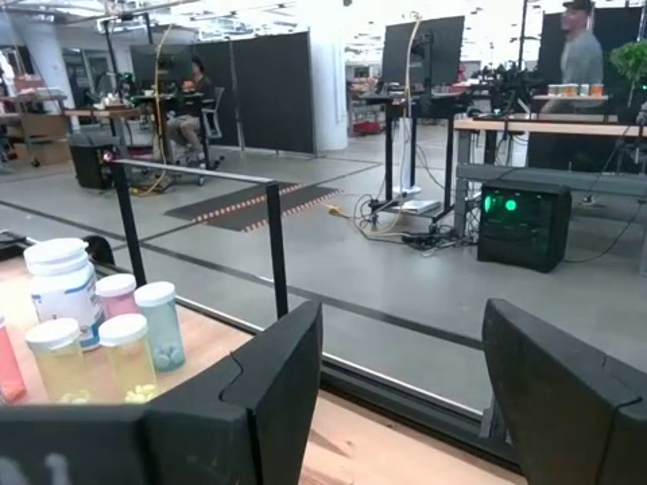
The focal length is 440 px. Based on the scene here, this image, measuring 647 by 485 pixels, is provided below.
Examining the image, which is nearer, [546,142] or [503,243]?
[503,243]

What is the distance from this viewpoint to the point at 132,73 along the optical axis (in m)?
4.780

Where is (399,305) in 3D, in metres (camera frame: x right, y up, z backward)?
(0.389, -0.317, -2.204)

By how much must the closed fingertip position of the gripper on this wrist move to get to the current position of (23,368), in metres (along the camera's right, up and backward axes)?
(-0.240, -0.074, -0.235)

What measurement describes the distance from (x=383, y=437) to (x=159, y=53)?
5.054 meters

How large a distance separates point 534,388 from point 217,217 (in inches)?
152.29

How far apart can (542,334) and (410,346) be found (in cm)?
185.1

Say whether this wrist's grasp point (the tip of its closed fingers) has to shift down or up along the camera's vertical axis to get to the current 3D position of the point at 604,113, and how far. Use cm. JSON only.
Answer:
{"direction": "up", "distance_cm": 71.2}

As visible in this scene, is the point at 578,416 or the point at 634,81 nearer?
the point at 578,416

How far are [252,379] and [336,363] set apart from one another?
31.6 cm

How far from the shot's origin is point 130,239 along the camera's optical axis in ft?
1.461

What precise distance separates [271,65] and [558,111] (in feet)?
12.791

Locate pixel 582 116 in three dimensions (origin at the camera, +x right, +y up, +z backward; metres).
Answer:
(1.367, 0.665, -2.194)

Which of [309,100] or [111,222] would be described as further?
[309,100]

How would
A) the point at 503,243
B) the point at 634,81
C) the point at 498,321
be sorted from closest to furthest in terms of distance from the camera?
the point at 498,321
the point at 634,81
the point at 503,243

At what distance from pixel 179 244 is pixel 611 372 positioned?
11.066ft

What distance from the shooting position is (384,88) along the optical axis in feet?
9.758

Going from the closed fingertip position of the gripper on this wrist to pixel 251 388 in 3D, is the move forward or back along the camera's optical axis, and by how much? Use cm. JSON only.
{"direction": "back", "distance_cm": 4.3}

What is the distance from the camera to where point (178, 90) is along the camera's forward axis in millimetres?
4843

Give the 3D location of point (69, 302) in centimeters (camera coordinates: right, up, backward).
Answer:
(-19.6, -4.7, -35.9)

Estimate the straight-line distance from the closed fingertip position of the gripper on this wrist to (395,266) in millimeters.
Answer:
2576

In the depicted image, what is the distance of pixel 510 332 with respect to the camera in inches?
3.37

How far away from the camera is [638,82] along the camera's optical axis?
2081mm

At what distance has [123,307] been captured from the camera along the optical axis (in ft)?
1.134

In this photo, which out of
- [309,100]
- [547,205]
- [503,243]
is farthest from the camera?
[309,100]

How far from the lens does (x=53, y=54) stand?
487.1cm

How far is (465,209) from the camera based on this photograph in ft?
9.915
